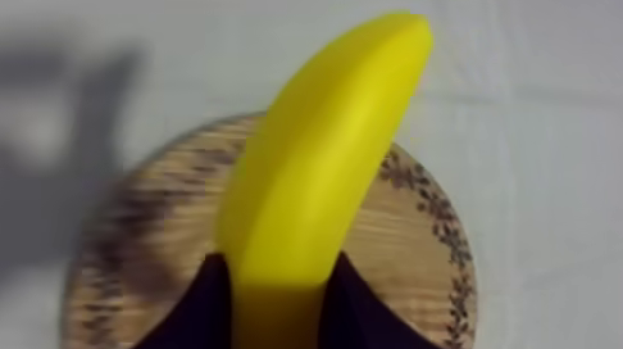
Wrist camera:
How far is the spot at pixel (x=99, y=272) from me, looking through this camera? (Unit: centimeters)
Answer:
28.8 cm.
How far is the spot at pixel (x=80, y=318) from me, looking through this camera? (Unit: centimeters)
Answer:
28.1 cm.
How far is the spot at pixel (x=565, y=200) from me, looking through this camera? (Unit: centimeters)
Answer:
46.5 cm.
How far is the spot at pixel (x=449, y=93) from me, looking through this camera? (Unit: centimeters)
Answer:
41.4 cm.
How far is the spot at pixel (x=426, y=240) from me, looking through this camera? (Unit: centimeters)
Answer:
38.3 cm.
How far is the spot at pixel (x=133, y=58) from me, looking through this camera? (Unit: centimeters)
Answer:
30.7 cm.
